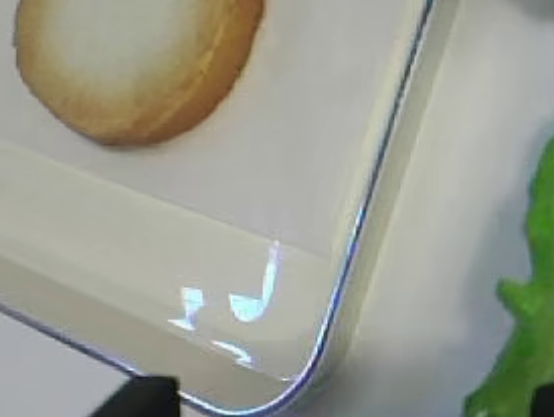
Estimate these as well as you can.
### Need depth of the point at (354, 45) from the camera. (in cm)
28.8 cm, roughly.

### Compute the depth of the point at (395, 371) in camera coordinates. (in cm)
That's 26.8 cm.

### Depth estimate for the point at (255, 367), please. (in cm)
The point at (255, 367) sits about 29.2 cm away.

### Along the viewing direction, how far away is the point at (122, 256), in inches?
About 13.1 in from the camera.

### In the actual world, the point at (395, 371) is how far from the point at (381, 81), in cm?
8.2 cm

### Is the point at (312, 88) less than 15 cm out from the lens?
Nope

